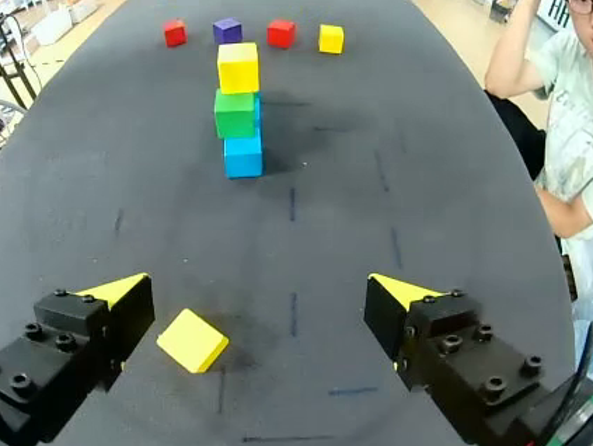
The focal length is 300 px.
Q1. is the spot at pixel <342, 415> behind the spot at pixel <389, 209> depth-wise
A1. no

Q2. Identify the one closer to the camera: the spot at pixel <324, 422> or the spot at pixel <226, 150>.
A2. spot at pixel <324, 422>

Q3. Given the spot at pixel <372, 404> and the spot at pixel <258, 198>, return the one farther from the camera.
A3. spot at pixel <258, 198>

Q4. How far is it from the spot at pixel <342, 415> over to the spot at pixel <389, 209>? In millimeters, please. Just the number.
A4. 165

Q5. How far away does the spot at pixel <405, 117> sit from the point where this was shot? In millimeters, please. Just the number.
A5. 299

